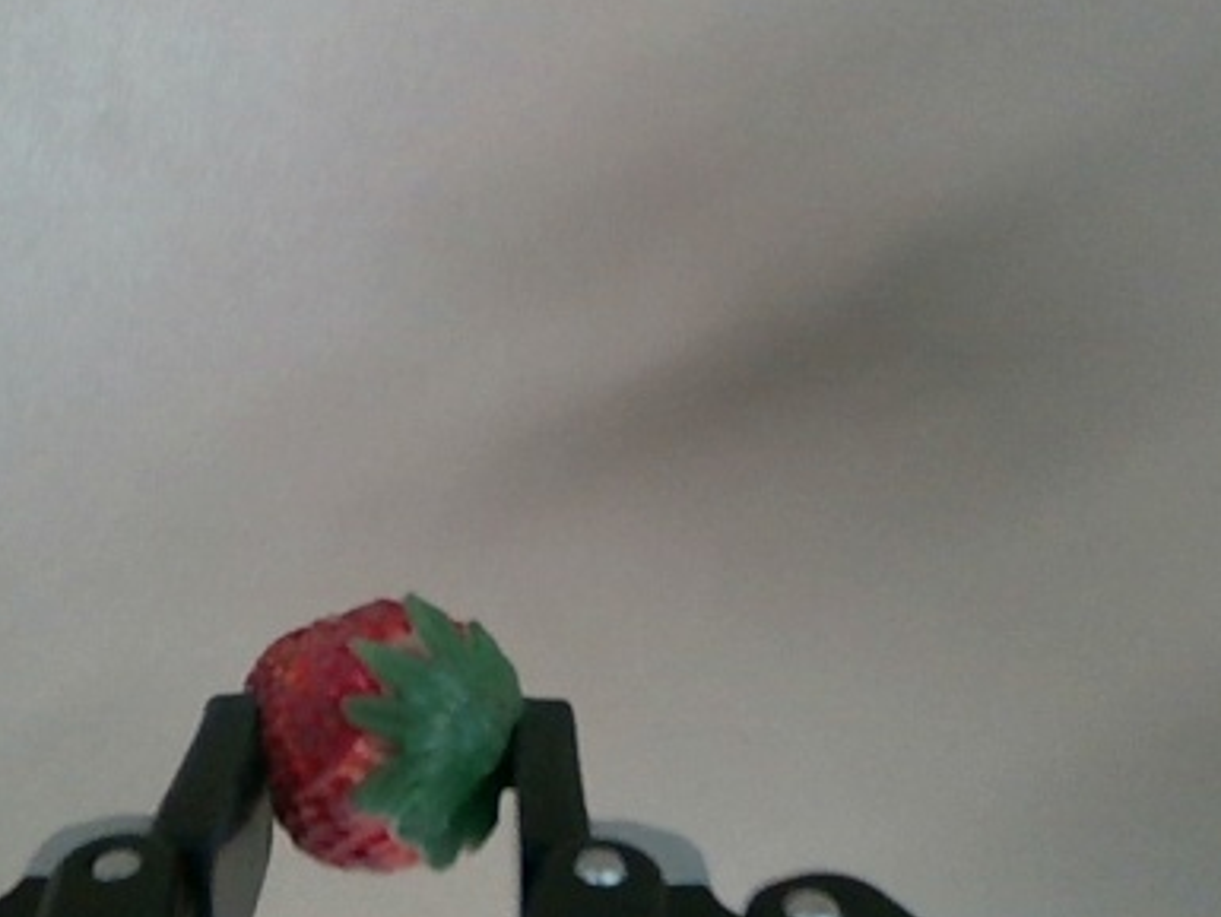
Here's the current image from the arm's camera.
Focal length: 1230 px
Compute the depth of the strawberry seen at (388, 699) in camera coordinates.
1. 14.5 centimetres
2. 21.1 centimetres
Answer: 1.
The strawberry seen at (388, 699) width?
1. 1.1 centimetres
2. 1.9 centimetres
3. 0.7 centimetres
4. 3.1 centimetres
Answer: 4.
